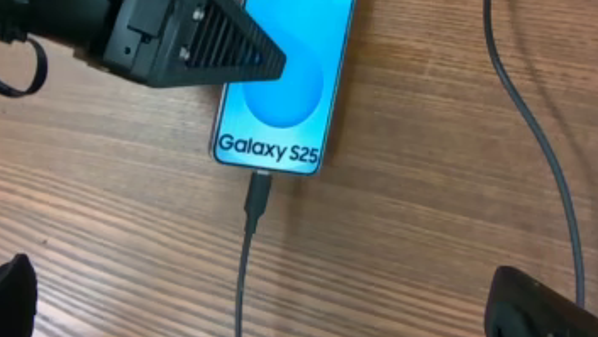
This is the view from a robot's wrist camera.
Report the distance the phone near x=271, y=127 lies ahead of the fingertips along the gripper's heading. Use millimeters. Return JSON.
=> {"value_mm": 201}
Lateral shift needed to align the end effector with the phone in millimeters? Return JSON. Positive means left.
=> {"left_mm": -5}
